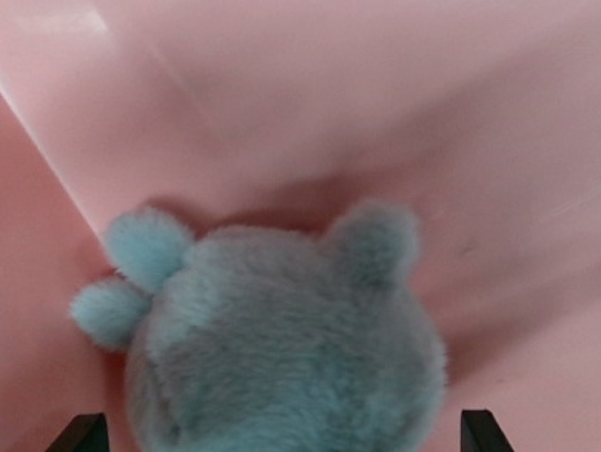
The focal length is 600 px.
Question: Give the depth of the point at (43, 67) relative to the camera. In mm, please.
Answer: 184 mm

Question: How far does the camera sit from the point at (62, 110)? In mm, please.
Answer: 189 mm

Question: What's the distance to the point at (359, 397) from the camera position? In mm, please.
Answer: 143 mm

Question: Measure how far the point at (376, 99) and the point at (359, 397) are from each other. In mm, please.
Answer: 84 mm

